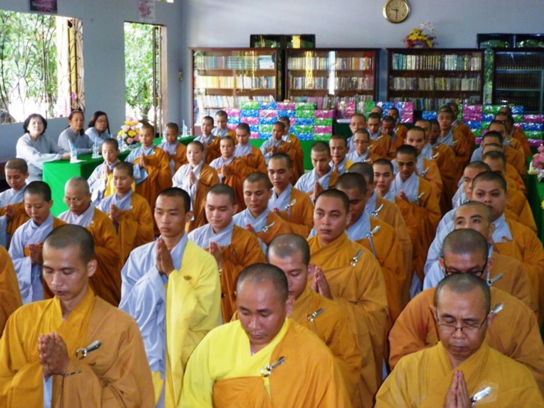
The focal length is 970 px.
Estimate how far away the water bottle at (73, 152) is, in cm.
1020.0
